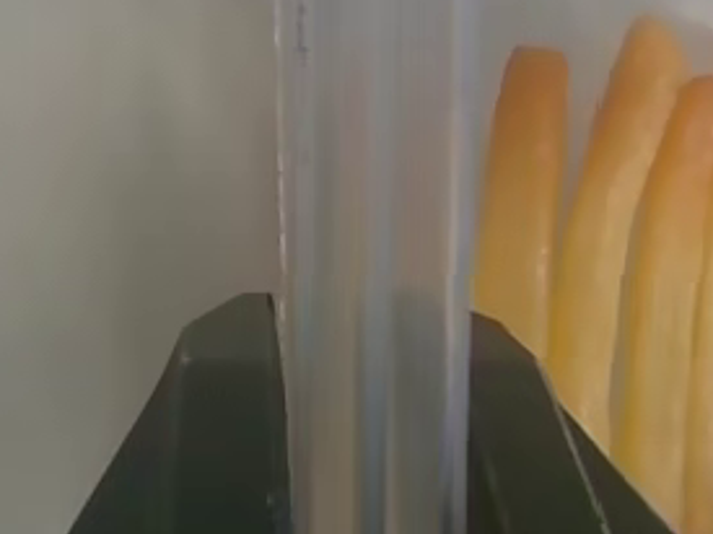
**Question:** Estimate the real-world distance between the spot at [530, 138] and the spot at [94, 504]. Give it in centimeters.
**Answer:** approximately 8.2cm

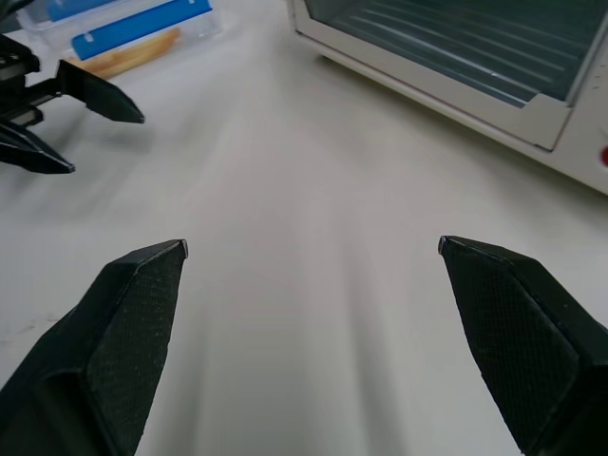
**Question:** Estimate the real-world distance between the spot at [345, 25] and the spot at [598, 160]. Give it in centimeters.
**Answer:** approximately 23.3cm

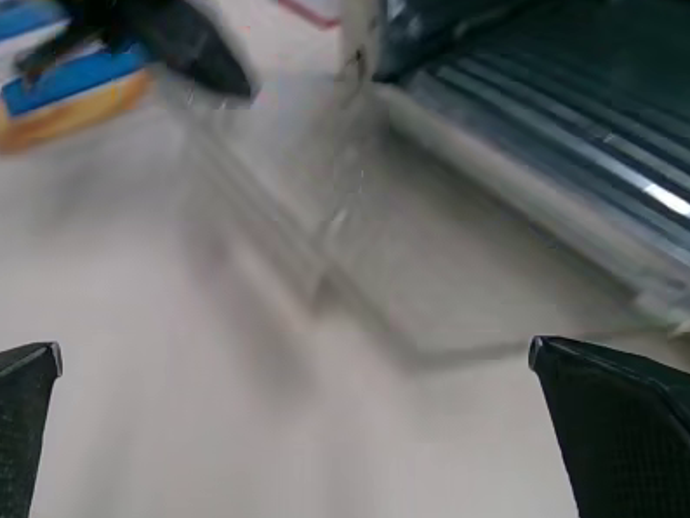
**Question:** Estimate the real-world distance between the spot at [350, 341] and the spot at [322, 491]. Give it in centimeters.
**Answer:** approximately 7.3cm

